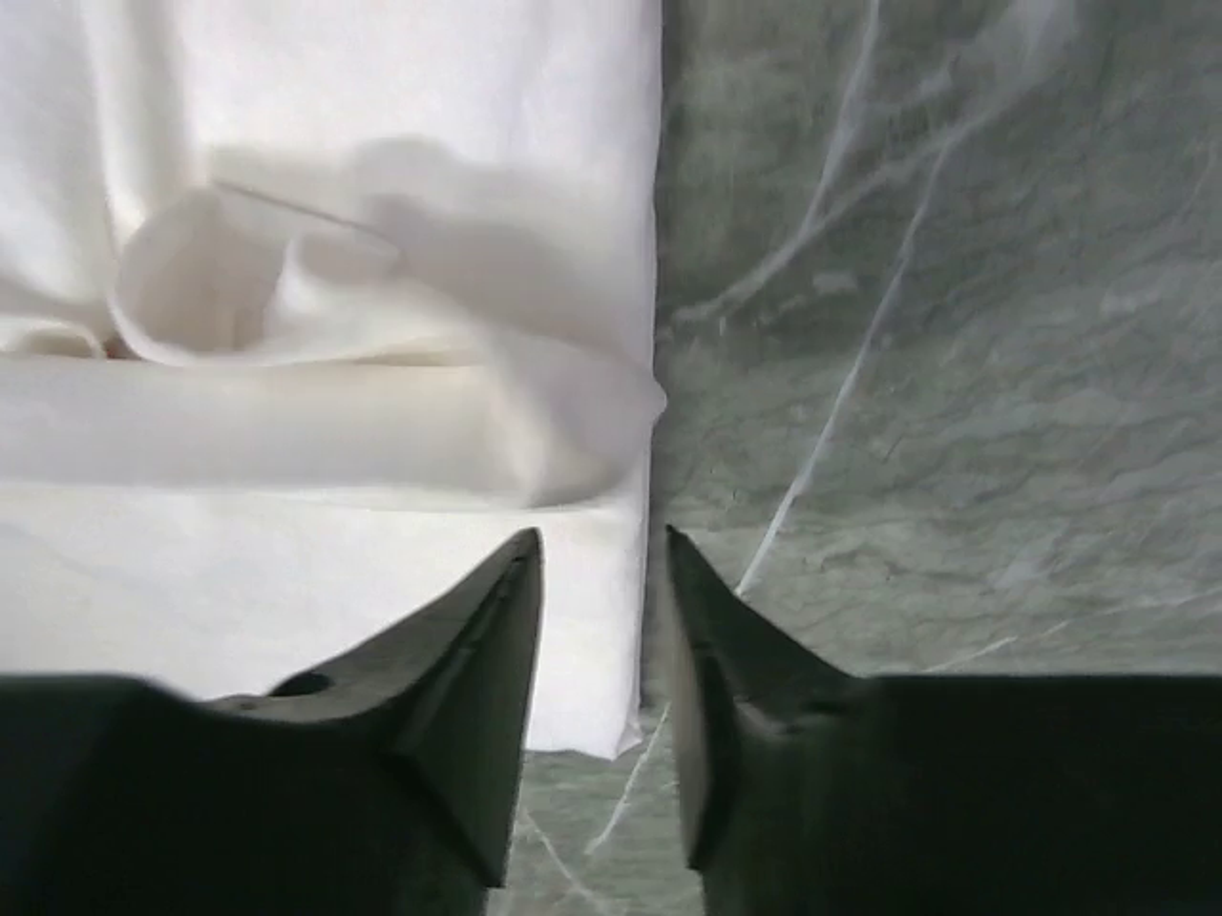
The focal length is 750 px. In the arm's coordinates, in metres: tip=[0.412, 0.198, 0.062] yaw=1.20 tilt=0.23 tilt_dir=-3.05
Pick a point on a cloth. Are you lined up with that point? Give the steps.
Cloth: pixel (350, 229)
Going straight down, the gripper lands at: (624, 416)
Gap right in the image ≈ -0.051 m
Gap up in the image ≈ 0.052 m
Image right, in the arm's axes = (cos(yaw), sin(yaw)) = (cos(1.20), sin(1.20)) = (0.362, 0.932)
Image up, in the arm's axes = (-sin(yaw), cos(yaw)) = (-0.932, 0.362)
Move = gap right × image right + gap up × image up = -0.051 × (0.362, 0.932) + 0.052 × (-0.932, 0.362) = (-0.067, -0.029) m
New position = tip + move = (0.412, 0.198) + (-0.067, -0.029) = (0.345, 0.169) m
Length of the move = √((-0.067)² + (-0.029)²) = 0.073 m
Lined up (within 0.02 m)? 0.073 ≥ 0.02, so no
